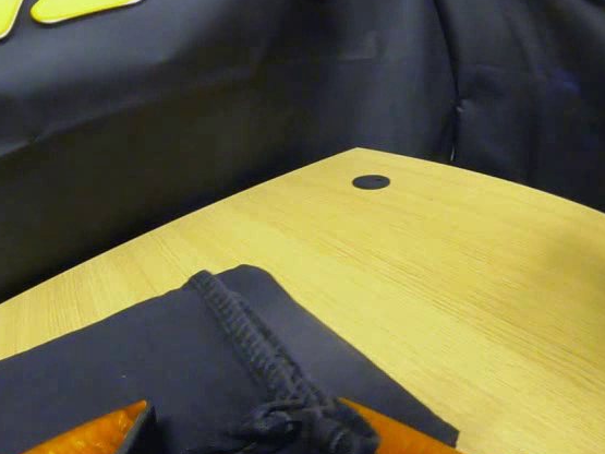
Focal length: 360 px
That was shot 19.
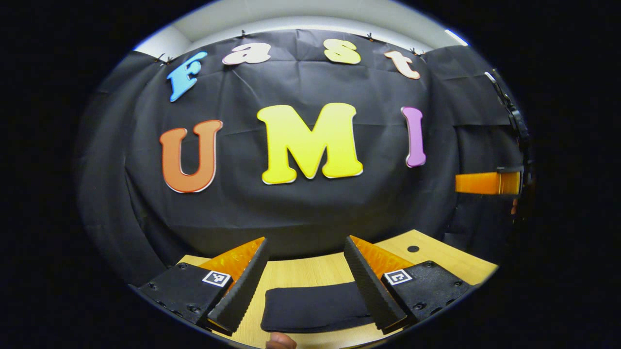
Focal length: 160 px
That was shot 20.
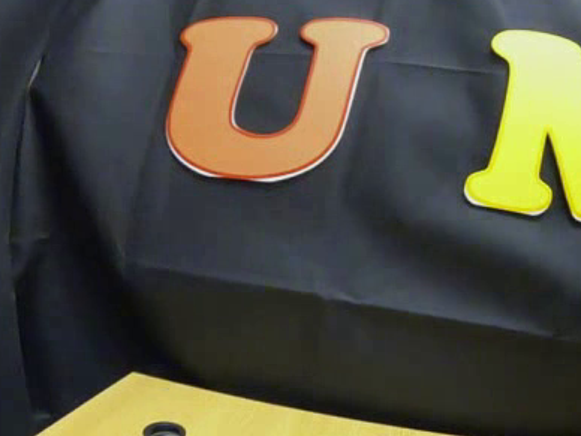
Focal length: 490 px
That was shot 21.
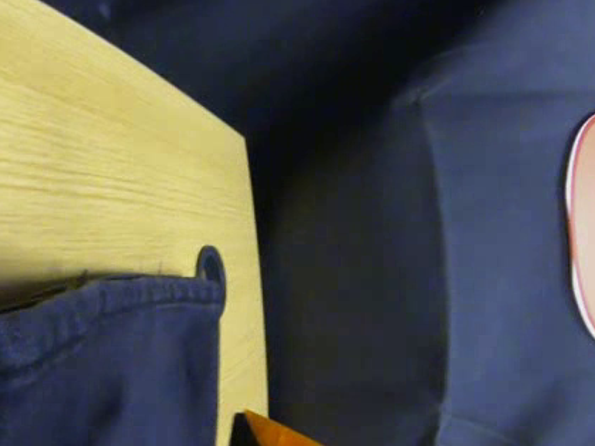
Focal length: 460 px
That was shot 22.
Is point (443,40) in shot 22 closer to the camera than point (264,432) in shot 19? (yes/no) No.
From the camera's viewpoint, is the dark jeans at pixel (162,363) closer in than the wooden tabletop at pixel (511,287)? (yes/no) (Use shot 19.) Yes.
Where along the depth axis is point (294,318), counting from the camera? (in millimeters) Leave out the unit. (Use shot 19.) 224
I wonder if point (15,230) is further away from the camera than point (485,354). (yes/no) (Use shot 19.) Yes.
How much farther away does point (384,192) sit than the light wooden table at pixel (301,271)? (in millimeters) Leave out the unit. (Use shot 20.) 77
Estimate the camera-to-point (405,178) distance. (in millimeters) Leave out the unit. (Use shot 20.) 533
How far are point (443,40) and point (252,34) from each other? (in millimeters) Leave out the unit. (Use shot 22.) 196
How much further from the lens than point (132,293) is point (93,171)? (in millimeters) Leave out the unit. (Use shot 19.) 53
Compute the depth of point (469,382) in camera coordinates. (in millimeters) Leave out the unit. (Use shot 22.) 385
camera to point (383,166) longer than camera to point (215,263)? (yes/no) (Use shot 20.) Yes.
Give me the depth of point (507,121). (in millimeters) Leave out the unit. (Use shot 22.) 386
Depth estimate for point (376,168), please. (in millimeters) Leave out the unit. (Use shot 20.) 499
